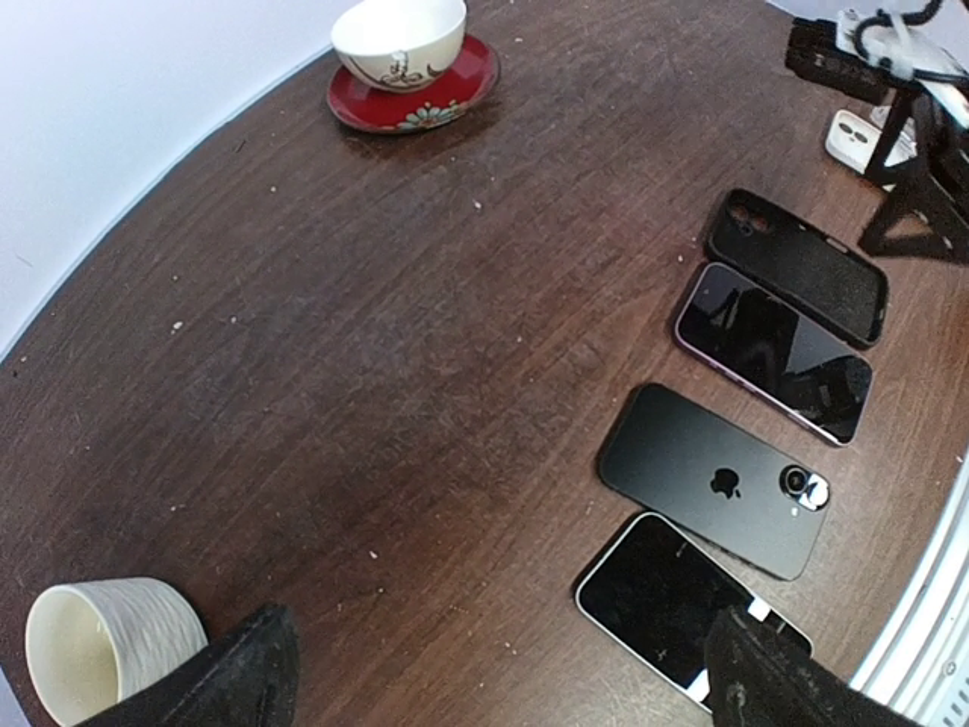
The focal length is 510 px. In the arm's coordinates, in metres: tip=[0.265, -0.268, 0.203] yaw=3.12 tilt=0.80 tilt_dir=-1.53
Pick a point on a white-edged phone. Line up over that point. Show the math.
White-edged phone: at (674, 606)
Going straight down, the gripper lands at: (525, 598)
Gap right in the picture ≈ 0.085 m
Gap up in the picture ≈ -0.009 m
Picture right, in the arm's axes = (cos(yaw), sin(yaw)) = (cos(3.12), sin(3.12)) = (-1.000, 0.022)
Picture up, in the arm's axes = (-sin(yaw), cos(yaw)) = (-0.022, -1.000)
Move = gap right · picture right + gap up · picture up = 0.085 · (-1.000, 0.022) + (-0.009) · (-0.022, -1.000) = (-0.085, 0.011) m
New position = tip + move = (0.265, -0.268) + (-0.085, 0.011) = (0.180, -0.257) m
Distance to move = √((-0.085)² + 0.011²) = 0.086 m
Lined up before the move (within 0.02 m)? 0.086 ≥ 0.02, so no
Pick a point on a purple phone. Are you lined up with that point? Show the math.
Purple phone: at (772, 352)
Going straight down, the gripper lands at: (525, 598)
Gap right in the picture ≈ 0.169 m
Gap up in the picture ≈ 0.146 m
Picture right, in the arm's axes = (cos(yaw), sin(yaw)) = (cos(3.12), sin(3.12)) = (-1.000, 0.022)
Picture up, in the arm's axes = (-sin(yaw), cos(yaw)) = (-0.022, -1.000)
Move = gap right · picture right + gap up · picture up = 0.169 · (-1.000, 0.022) + 0.146 · (-0.022, -1.000) = (-0.172, -0.142) m
New position = tip + move = (0.265, -0.268) + (-0.172, -0.142) = (0.093, -0.410) m
Distance to move = √((-0.172)² + (-0.142)²) = 0.223 m
Lined up (within 0.02 m)? 0.223 ≥ 0.02, so no
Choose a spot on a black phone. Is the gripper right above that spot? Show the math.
Black phone: at (712, 477)
Going straight down, the gripper lands at: (525, 598)
Gap right in the picture ≈ 0.113 m
Gap up in the picture ≈ 0.064 m
Picture right, in the arm's axes = (cos(yaw), sin(yaw)) = (cos(3.12), sin(3.12)) = (-1.000, 0.022)
Picture up, in the arm's axes = (-sin(yaw), cos(yaw)) = (-0.022, -1.000)
Move = gap right · picture right + gap up · picture up = 0.113 · (-1.000, 0.022) + 0.064 · (-0.022, -1.000) = (-0.114, -0.062) m
New position = tip + move = (0.265, -0.268) + (-0.114, -0.062) = (0.151, -0.330) m
Distance to move = √((-0.114)² + (-0.062)²) = 0.130 m
Lined up (within 0.02 m)? 0.130 ≥ 0.02, so no
